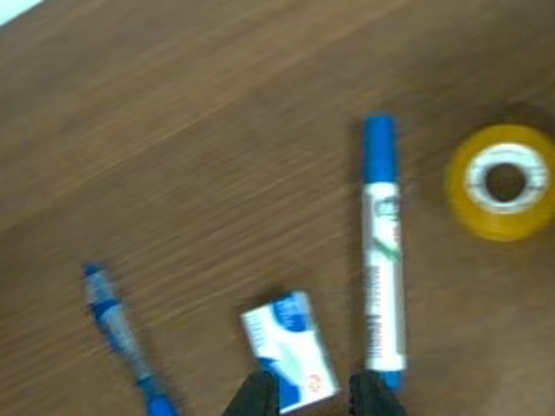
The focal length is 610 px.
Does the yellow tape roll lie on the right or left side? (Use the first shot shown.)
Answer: right
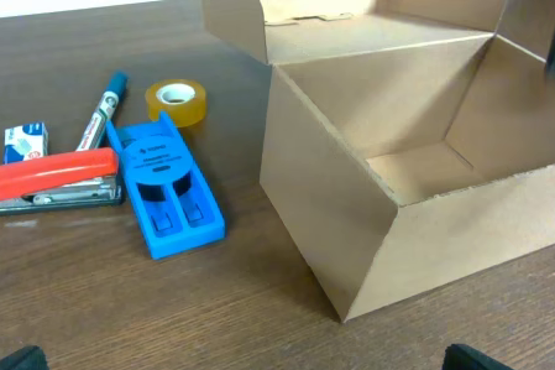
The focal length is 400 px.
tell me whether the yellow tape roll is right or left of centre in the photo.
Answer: left
